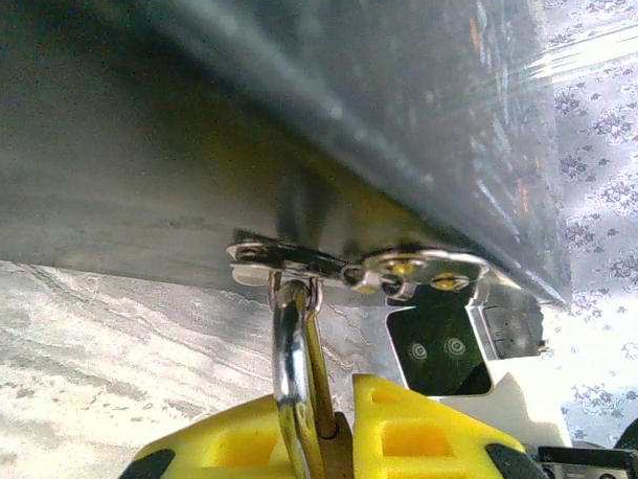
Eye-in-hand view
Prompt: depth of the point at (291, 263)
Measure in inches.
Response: 3 in

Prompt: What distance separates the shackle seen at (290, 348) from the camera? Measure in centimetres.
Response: 6 cm

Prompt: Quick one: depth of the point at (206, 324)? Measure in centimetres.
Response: 13 cm

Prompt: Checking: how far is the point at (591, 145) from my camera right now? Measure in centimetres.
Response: 65 cm

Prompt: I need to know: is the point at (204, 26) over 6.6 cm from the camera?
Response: no

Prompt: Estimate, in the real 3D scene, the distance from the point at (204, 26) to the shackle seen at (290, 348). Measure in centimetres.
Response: 4 cm

